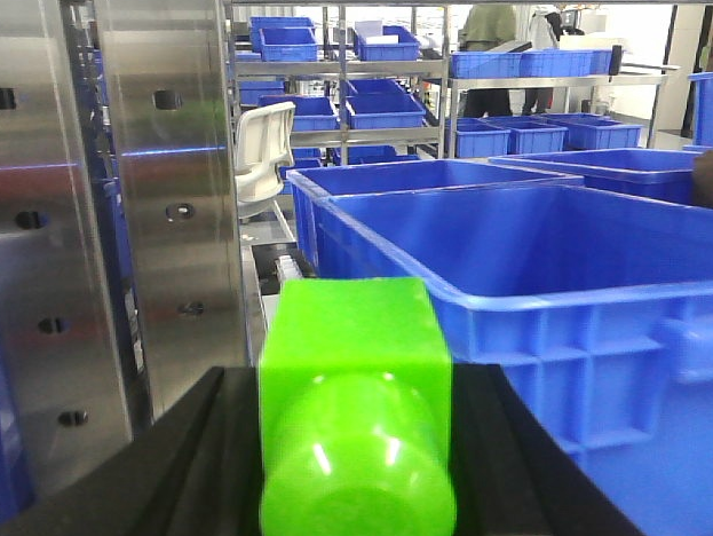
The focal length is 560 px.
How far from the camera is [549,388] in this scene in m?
0.272

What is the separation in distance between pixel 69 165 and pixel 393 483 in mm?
198

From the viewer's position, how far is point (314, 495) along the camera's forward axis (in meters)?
0.080

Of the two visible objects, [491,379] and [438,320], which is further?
[438,320]

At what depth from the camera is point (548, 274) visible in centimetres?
72.5

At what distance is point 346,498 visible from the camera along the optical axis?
0.080 m

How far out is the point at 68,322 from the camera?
24.3cm

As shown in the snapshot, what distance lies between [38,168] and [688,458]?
0.345 m

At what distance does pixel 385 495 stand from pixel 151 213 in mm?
195

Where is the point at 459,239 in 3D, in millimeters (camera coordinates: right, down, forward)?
(124, -34, 680)

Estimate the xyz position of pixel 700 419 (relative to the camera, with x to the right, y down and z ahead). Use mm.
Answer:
(180, 79, 305)

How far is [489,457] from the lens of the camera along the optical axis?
8.6cm

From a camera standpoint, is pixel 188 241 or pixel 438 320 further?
pixel 438 320

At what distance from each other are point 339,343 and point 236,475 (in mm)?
25

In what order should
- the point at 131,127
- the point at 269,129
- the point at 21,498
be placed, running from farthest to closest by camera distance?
the point at 269,129 → the point at 21,498 → the point at 131,127

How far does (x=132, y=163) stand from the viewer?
0.765 feet

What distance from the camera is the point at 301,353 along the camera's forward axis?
3.57 inches

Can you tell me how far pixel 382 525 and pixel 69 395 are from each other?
21.7 cm

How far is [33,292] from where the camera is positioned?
0.769ft

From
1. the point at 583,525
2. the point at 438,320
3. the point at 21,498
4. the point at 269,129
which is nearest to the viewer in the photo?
the point at 583,525

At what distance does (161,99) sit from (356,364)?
7.12 inches

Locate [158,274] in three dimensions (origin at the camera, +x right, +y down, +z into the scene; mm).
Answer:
(-89, 3, 252)

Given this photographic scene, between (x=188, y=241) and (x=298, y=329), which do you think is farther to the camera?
(x=188, y=241)
